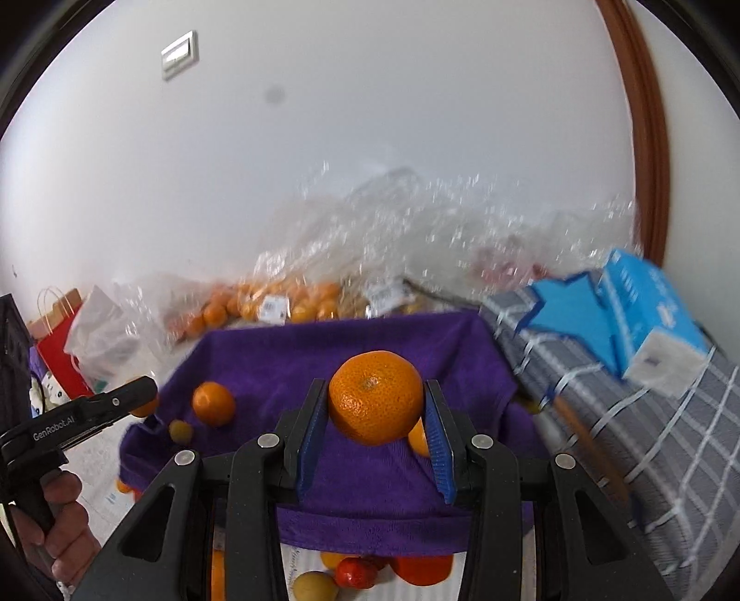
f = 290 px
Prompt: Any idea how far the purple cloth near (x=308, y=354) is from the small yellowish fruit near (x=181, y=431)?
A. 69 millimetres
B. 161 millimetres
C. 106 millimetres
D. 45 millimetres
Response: B

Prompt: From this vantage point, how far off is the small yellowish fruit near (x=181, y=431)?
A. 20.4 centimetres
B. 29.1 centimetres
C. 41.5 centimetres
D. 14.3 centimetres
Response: A

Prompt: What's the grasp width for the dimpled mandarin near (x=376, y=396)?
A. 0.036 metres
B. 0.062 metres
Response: A

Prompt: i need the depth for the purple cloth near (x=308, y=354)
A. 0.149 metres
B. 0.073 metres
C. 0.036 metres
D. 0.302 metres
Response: D

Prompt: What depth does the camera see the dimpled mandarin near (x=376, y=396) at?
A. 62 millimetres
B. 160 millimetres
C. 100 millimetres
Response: C

